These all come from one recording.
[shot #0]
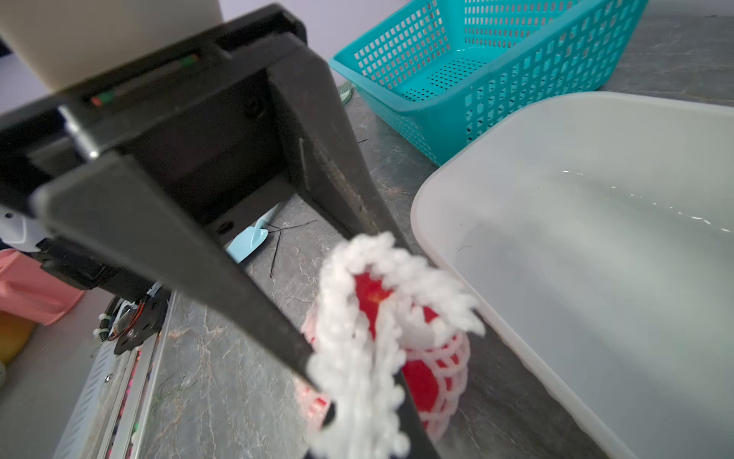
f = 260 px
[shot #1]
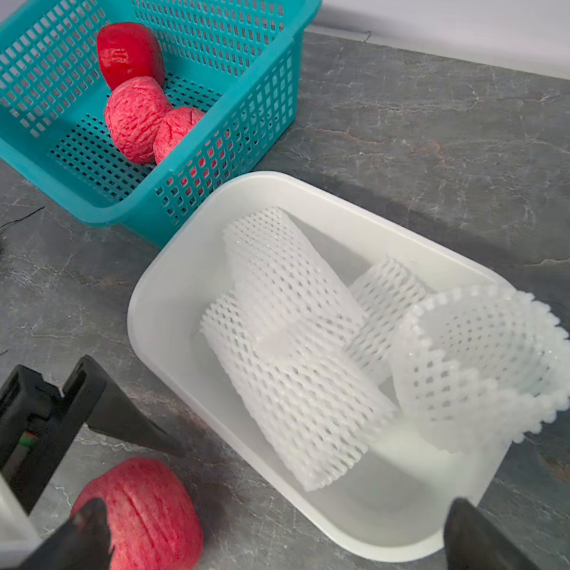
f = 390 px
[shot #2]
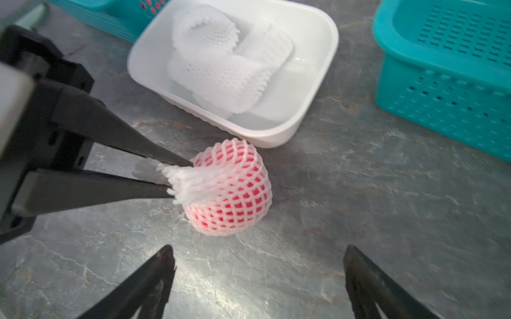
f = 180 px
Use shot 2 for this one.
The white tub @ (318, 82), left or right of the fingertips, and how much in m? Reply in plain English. The arm's lateral step to align the jaws with the white tub @ (318, 82) is 0.059m to the right.
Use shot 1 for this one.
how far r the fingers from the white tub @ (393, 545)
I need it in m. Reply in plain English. Distance from the fingertips to the white tub @ (393, 545): 0.126m.
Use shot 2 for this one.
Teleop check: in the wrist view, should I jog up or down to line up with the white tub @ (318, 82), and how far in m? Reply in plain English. In the gripper frame, the white tub @ (318, 82)'s up/down displacement from the approach line is 0.068m up.
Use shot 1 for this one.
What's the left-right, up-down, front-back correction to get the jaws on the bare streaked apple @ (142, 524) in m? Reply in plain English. My fingers reach the bare streaked apple @ (142, 524) once I move 0.075m to the left, 0.118m down and 0.083m forward.
